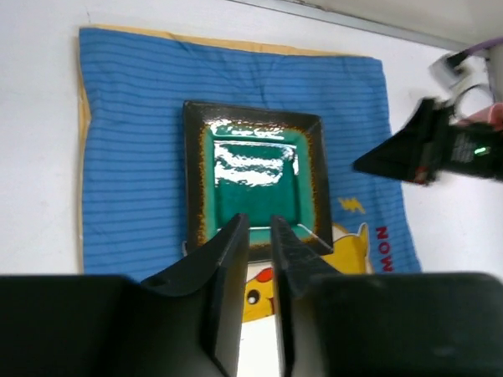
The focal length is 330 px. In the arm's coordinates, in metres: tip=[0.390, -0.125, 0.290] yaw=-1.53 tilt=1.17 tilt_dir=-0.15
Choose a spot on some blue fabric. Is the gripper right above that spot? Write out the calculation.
Blue fabric: at (140, 77)
Spot straight below the gripper: (171, 248)
Offset right in the picture ~ -0.053 m
Offset up in the picture ~ 0.204 m
Picture right, in the arm's axes = (cos(yaw), sin(yaw)) = (cos(-1.53), sin(-1.53)) = (0.041, -0.999)
Picture up, in the arm's axes = (-sin(yaw), cos(yaw)) = (0.999, 0.041)
Move = offset right * picture right + offset up * picture up = -0.053 * (0.041, -0.999) + 0.204 * (0.999, 0.041) = (0.202, 0.061) m
New position = tip + move = (0.390, -0.125) + (0.202, 0.061) = (0.592, -0.064) m
Length of the move = sqrt(0.202**2 + 0.061**2) = 0.211 m
Lined up (within 0.02 m)? 0.211 >= 0.02, so no
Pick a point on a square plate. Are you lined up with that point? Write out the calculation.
Square plate: at (255, 160)
Spot straight below the gripper: (171, 248)
Offset right in the picture ~ 0.104 m
Offset up in the picture ~ 0.119 m
Picture right, in the arm's axes = (cos(yaw), sin(yaw)) = (cos(-1.53), sin(-1.53)) = (0.041, -0.999)
Picture up, in the arm's axes = (-sin(yaw), cos(yaw)) = (0.999, 0.041)
Move = offset right * picture right + offset up * picture up = 0.104 * (0.041, -0.999) + 0.119 * (0.999, 0.041) = (0.123, -0.099) m
New position = tip + move = (0.390, -0.125) + (0.123, -0.099) = (0.513, -0.224) m
Length of the move = sqrt(0.123**2 + (-0.099)**2) = 0.158 m
Lined up (within 0.02 m)? 0.158 >= 0.02, so no
